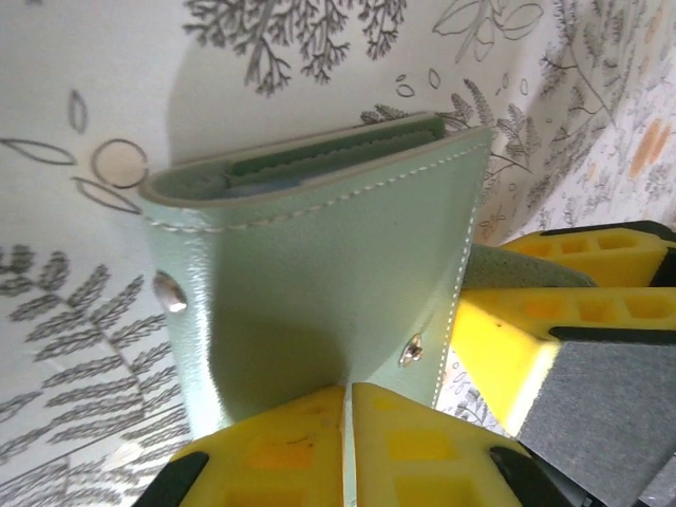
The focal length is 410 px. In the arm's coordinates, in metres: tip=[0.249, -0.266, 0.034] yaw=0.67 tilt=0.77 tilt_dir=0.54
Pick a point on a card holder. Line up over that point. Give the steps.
Card holder: at (317, 276)
Going straight down, the gripper lands at: (295, 360)
Offset right in the image: about -0.004 m
Offset up in the image: about 0.037 m
Image right, in the arm's axes = (cos(yaw), sin(yaw)) = (cos(0.67), sin(0.67)) = (0.784, 0.621)
Image up, in the arm's axes = (-sin(yaw), cos(yaw)) = (-0.621, 0.784)
Move = offset right * image right + offset up * image up = -0.004 * (0.784, 0.621) + 0.037 * (-0.621, 0.784) = (-0.026, 0.027) m
Goal = tip + move = (0.249, -0.266) + (-0.026, 0.027) = (0.223, -0.239) m
Length of the move = sqrt((-0.026)^2 + 0.027^2) = 0.037 m
Lined up already (within 0.02 m)? 0.037 >= 0.02, so no
